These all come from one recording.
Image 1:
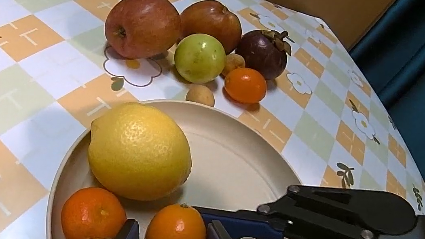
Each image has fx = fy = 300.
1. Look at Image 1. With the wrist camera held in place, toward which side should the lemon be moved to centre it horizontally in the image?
right
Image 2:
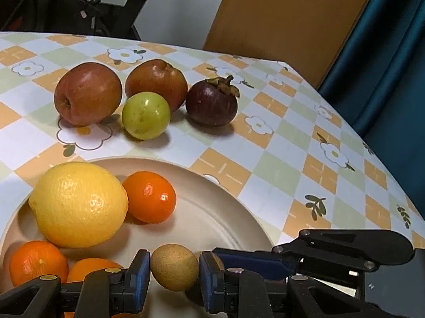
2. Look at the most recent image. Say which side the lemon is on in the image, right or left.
left
